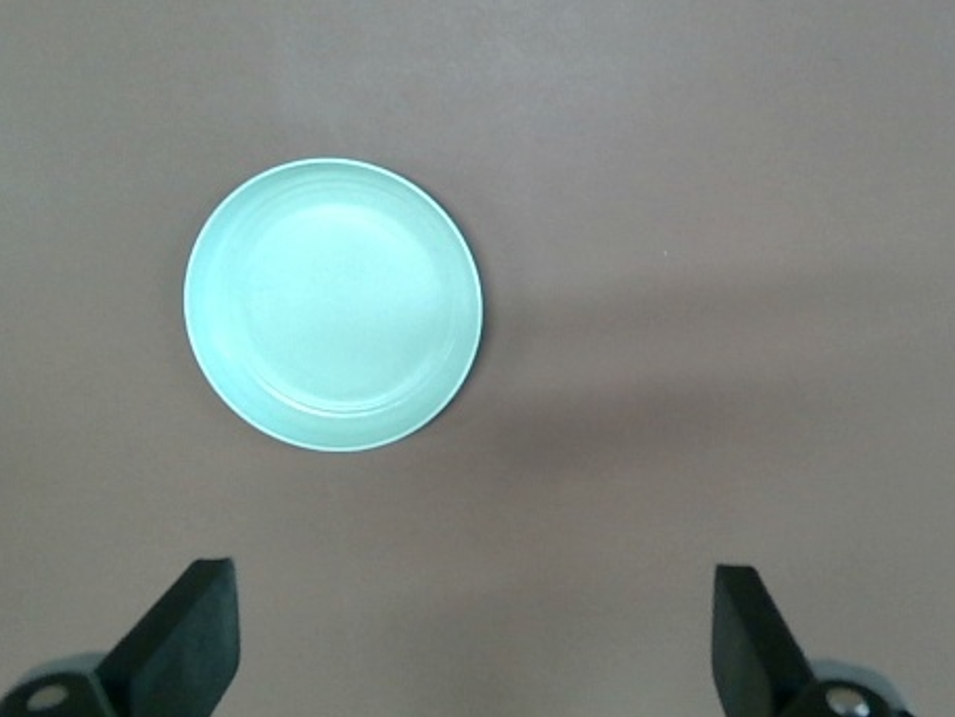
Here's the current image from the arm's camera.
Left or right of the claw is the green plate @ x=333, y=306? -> left
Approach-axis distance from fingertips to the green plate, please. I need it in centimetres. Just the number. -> 39.7
